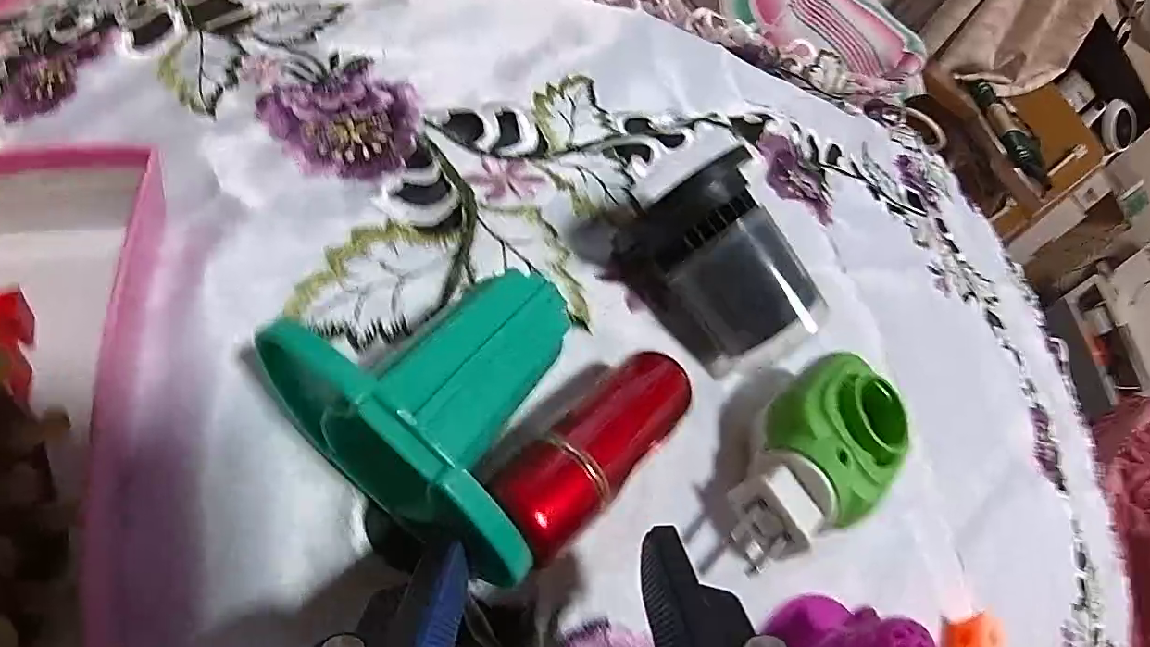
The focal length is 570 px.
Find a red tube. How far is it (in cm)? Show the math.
Position in the image: (578, 464)
Endpoints: (561, 418), (624, 482)
Size in the image = sqrt((624 - 561)**2 + (482 - 418)**2) = 90 px
True size ~ 2.2 cm
Distance from the camera = focal length * true size / size in the image = 570 * 2.2 / 90 = 13.9 cm
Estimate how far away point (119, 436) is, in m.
0.10
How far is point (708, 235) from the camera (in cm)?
16.8
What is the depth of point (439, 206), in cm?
17.5
